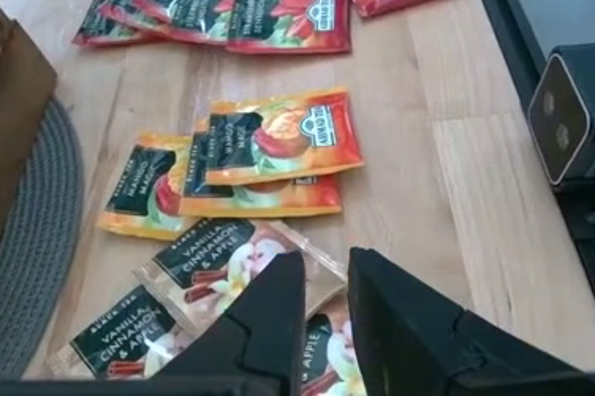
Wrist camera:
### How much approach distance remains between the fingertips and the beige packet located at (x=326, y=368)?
Roughly 5.3cm.

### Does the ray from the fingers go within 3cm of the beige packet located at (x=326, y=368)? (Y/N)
N

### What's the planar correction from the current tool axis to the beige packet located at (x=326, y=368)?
0.9cm right and 7.4cm down.

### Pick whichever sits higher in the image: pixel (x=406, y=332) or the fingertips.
The fingertips.

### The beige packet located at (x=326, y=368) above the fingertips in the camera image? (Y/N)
N.

